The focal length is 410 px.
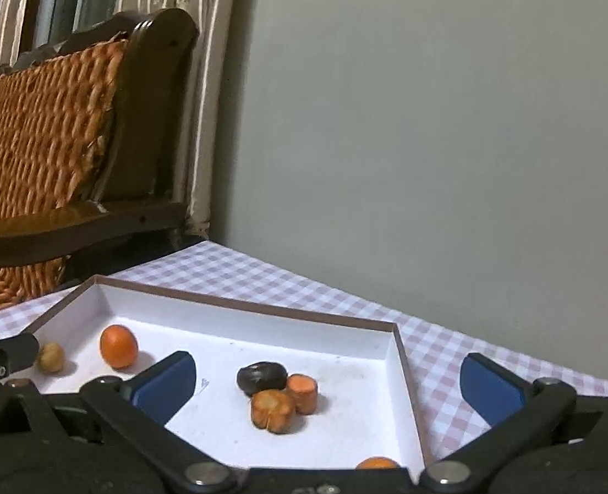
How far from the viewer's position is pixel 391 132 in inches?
21.13

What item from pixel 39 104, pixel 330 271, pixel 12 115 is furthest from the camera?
pixel 12 115

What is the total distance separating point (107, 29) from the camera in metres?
0.694

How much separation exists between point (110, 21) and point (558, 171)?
2.806 feet

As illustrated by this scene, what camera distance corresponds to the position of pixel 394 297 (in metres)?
0.579

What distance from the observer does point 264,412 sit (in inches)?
11.50

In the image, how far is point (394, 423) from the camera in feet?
1.035

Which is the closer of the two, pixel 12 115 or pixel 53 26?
pixel 12 115

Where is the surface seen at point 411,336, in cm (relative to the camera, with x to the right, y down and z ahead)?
(12.8, 10.7, 47.0)

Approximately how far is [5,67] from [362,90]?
1511 millimetres

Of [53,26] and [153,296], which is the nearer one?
[153,296]

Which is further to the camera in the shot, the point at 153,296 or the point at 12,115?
the point at 12,115

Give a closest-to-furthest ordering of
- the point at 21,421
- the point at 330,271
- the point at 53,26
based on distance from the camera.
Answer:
the point at 21,421 < the point at 330,271 < the point at 53,26

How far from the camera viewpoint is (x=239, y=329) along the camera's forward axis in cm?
41.0

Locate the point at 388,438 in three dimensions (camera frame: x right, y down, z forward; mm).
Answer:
(66, 154, 300)

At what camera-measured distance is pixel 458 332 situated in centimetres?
48.6

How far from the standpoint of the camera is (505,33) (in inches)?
16.55

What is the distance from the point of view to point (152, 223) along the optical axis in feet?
2.053

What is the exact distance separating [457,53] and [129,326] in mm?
513

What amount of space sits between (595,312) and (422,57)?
40.1 centimetres

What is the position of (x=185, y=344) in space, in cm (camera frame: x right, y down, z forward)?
(-12.0, 9.7, 39.4)

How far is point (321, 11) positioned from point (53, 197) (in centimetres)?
55.0

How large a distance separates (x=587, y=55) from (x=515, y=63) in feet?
0.314
